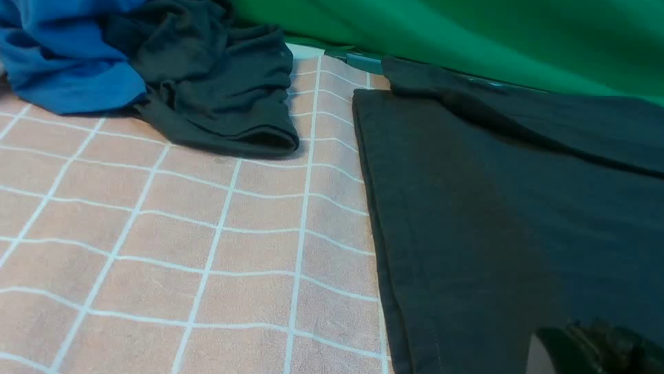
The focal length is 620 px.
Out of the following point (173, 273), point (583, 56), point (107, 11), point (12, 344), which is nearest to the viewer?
point (12, 344)

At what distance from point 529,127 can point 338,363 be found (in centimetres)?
31.7

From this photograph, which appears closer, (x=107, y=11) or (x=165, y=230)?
(x=165, y=230)

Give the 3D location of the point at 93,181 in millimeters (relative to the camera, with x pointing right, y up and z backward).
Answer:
(-138, 3, -364)

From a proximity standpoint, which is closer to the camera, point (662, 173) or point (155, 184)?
point (155, 184)

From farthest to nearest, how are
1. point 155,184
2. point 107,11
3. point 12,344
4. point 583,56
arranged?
point 583,56 > point 107,11 > point 155,184 > point 12,344

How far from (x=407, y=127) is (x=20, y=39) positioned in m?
0.277

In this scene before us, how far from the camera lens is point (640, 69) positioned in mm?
628

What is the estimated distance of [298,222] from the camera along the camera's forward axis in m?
0.371

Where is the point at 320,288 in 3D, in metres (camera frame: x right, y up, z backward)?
(-0.006, -0.054, -0.326)

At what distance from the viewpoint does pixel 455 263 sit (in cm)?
36.1

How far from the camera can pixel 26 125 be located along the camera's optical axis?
401 mm

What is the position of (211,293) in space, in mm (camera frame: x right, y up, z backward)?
(-60, -53, -306)

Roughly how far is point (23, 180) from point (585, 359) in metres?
0.333

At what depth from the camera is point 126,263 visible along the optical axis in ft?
1.025

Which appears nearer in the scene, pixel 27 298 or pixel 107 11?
pixel 27 298

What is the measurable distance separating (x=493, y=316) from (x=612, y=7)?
0.399 m

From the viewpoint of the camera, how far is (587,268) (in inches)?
15.29

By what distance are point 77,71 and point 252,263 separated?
0.647 feet

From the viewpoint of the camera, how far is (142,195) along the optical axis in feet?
1.191

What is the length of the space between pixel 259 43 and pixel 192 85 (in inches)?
3.80

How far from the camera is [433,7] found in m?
0.603

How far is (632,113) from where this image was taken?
62.1 cm
